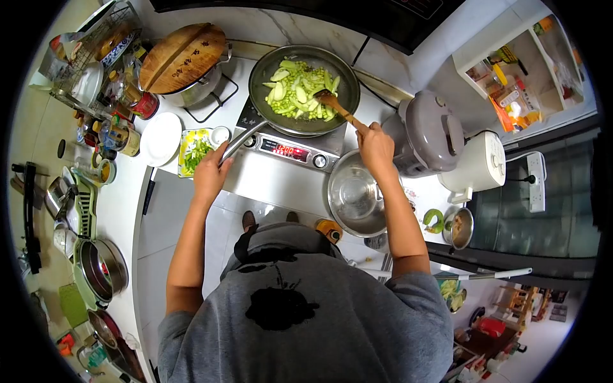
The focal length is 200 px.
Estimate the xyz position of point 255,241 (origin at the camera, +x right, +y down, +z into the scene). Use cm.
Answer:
(-11.0, 13.0, 39.9)

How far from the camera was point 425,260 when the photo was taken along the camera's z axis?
0.348 m

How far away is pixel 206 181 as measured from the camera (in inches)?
15.12

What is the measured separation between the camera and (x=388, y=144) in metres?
0.393

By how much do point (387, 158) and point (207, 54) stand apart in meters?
0.566

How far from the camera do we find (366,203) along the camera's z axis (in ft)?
2.275

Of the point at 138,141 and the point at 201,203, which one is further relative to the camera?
the point at 138,141

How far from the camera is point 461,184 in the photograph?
678mm

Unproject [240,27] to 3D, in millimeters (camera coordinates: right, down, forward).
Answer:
(-285, -656, 611)

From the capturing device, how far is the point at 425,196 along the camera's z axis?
716 millimetres

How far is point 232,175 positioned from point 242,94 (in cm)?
29.7

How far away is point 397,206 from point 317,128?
0.340 meters

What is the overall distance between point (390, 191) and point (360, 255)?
1.265 meters

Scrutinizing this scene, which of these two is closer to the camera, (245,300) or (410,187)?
(245,300)

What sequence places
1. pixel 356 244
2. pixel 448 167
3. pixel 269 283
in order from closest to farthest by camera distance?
pixel 269 283
pixel 448 167
pixel 356 244

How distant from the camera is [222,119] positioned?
0.599 m

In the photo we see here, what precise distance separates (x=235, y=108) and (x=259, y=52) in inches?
12.10

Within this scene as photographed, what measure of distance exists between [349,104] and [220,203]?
3.873 ft

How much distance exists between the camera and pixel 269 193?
63.8 centimetres

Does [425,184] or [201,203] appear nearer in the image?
[201,203]

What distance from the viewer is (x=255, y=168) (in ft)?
2.094

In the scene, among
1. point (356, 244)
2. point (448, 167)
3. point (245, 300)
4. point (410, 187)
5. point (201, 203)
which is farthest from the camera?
point (356, 244)

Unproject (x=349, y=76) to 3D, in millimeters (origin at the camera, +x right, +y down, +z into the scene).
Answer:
(137, -343, 566)
